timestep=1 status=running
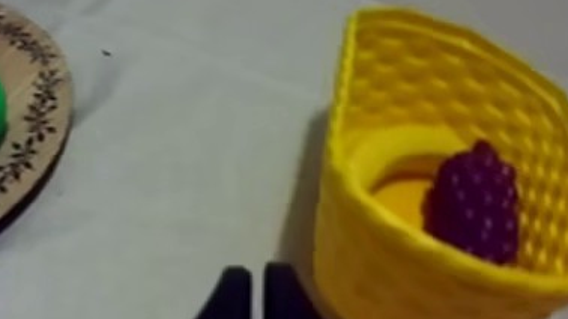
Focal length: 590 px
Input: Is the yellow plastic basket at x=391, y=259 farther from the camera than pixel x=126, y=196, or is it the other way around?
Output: Pixel x=126, y=196.
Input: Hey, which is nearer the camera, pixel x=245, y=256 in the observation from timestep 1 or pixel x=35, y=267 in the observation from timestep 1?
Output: Pixel x=35, y=267 in the observation from timestep 1.
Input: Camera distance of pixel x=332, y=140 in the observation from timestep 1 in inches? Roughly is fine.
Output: Roughly 11in.
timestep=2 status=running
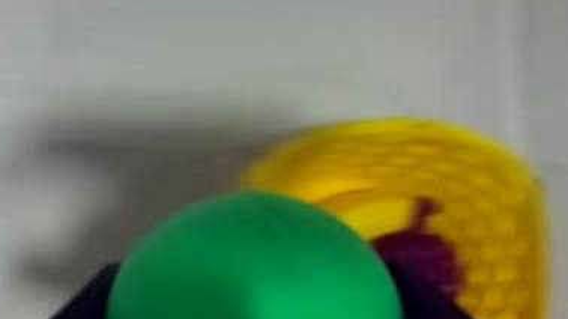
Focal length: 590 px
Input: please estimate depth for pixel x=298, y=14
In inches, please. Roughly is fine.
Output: Roughly 16in.
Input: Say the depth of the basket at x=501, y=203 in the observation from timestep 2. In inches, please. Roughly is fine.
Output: Roughly 13in.
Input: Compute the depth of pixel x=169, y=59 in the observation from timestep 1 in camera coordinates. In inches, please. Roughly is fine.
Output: Roughly 18in.
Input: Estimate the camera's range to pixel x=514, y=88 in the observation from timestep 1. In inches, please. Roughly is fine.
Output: Roughly 16in.
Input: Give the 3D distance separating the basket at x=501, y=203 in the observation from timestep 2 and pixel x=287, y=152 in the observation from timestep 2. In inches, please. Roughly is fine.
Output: Roughly 6in.
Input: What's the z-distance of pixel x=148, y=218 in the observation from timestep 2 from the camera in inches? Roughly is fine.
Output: Roughly 14in.
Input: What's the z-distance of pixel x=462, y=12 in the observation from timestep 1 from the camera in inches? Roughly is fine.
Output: Roughly 25in.
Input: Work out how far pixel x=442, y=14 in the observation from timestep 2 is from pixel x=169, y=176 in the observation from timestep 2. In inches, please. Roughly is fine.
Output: Roughly 9in.
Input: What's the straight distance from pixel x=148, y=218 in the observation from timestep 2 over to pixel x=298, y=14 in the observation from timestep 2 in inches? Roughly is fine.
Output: Roughly 7in.
